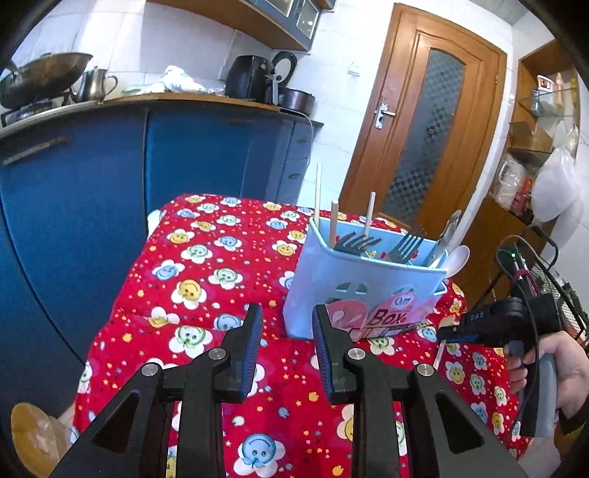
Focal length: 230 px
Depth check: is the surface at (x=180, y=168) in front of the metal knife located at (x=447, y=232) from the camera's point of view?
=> no
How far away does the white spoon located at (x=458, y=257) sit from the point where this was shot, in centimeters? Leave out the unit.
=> 24.3
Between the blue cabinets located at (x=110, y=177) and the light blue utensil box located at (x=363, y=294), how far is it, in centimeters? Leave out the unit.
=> 53.7
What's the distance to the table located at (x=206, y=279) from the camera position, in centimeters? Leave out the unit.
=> 25.4
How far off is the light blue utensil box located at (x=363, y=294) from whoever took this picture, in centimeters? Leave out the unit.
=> 19.1
